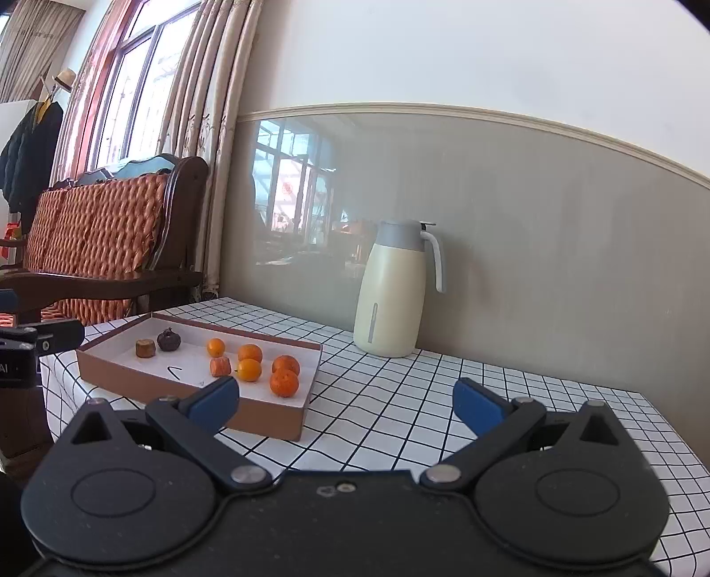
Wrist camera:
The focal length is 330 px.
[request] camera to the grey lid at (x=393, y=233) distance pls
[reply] About 62.8 cm from the camera.
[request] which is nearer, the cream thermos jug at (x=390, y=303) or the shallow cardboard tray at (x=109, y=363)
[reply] The shallow cardboard tray is nearer.
